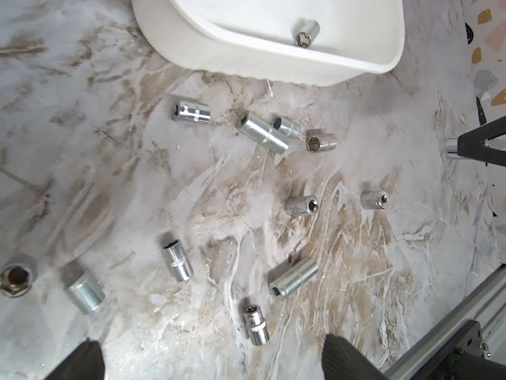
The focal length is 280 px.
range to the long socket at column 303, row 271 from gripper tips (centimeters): 17.1
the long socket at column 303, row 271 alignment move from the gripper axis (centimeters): 7.8 right; 8.0 down
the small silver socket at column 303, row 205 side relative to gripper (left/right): right
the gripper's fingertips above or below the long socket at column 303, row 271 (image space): below
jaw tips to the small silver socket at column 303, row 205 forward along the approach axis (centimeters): 15.0
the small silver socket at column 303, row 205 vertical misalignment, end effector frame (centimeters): 3.0 down
